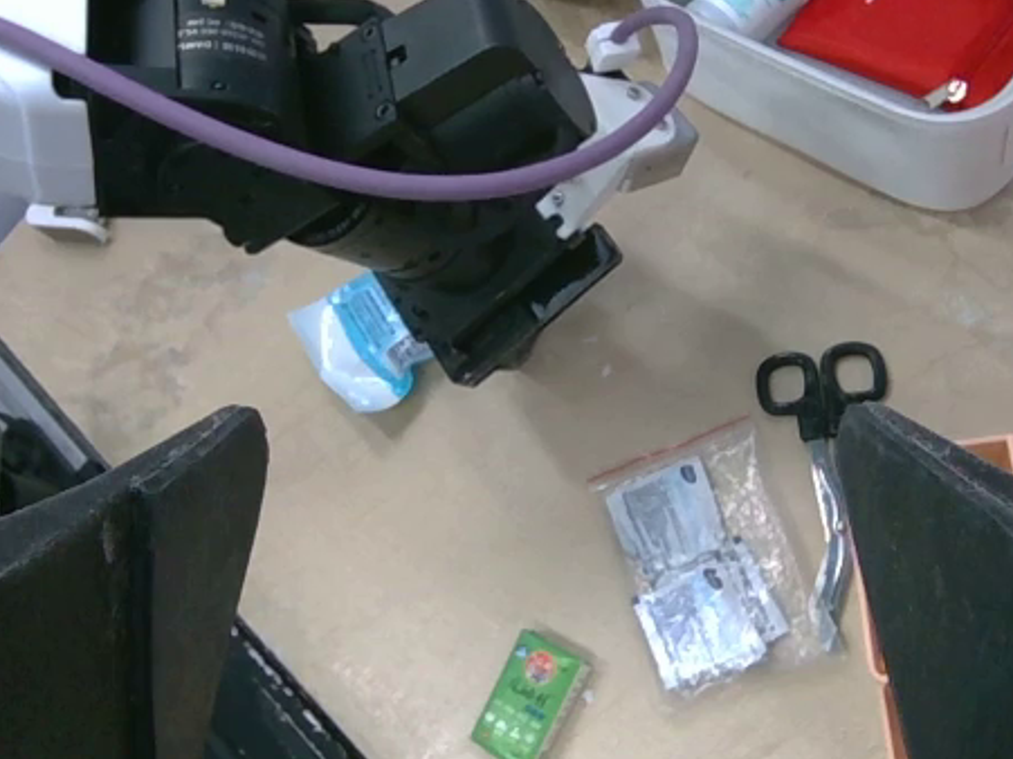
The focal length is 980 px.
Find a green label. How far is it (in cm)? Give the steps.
Location: (540, 677)
Edges: (497, 757), (558, 645)
Apparent span = √((558 - 497)² + (757 - 645)²) = 128 px
True span ≈ 5.7 cm
Distance = focal length · true span / apparent span = 980 · 5.7 / 128 = 43.6 cm
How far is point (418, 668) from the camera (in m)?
0.499
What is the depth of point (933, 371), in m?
0.471
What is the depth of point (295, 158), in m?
0.297
